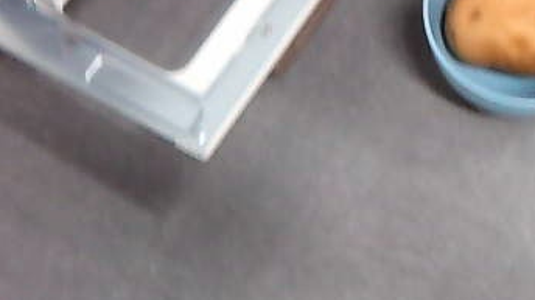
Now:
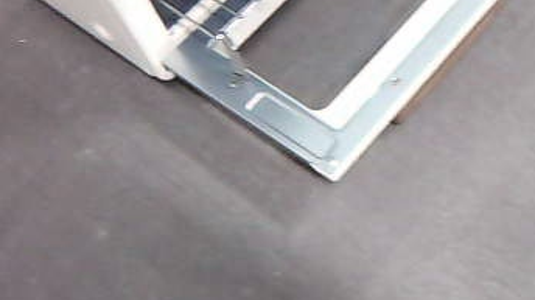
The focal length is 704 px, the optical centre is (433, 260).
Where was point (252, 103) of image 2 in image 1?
[92, 71]
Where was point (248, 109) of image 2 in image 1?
[88, 79]
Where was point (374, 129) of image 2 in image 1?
[248, 89]
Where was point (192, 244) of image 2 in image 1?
[46, 245]
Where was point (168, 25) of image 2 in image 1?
out of view
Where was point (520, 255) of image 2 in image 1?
[432, 219]
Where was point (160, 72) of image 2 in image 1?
out of view
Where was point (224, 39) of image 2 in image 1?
out of view
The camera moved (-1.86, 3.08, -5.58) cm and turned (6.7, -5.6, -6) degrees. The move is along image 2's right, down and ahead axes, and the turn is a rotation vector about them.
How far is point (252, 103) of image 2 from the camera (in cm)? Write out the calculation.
Same point in image 1: (92, 71)
Lens distortion: small
Corrected for the turn = (92, 71) rotated by (-6.7, 5.6, 6) degrees = (197, 134)
Disparity in x = 197 - 252 = -55 px
Pixels from centre = 197 - 433 = -236 px
Depth = (focal length * move right - pixels from centre * move ahead) / disparity = (704 * (-1.86) - (-236) * (-5.58)) / (-55) = (-1309.44 - 1316.88) / (-55) = -2626.32 / (-55) = 47.8 cm
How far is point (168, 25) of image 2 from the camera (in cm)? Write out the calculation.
Same point in image 1: out of view, so can't triangulate
Depth by eye ≈ 49.1 cm
